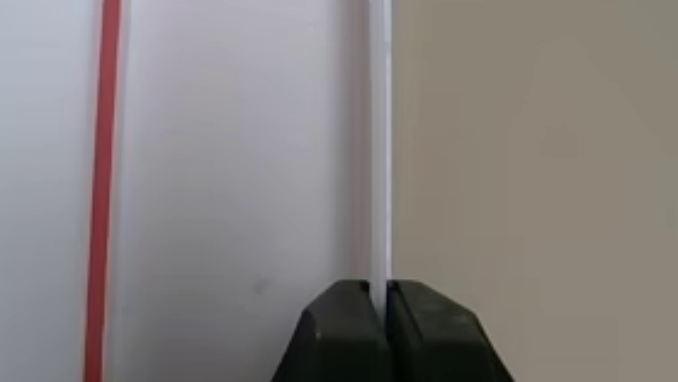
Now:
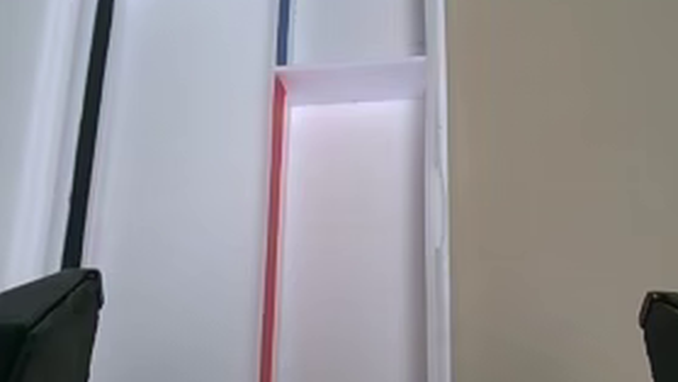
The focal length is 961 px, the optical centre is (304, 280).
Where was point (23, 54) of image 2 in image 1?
out of view
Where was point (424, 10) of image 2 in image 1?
out of view
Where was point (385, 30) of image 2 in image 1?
out of view
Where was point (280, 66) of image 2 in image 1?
out of view
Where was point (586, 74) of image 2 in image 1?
out of view
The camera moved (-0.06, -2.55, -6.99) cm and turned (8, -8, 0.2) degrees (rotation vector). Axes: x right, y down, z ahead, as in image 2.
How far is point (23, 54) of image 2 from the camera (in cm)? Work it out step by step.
Same point in image 1: out of view, so can't triangulate
Estimated depth ≈ 23.0 cm
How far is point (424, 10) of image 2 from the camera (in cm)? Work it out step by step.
Same point in image 1: out of view, so can't triangulate
Estimated depth ≈ 23.0 cm
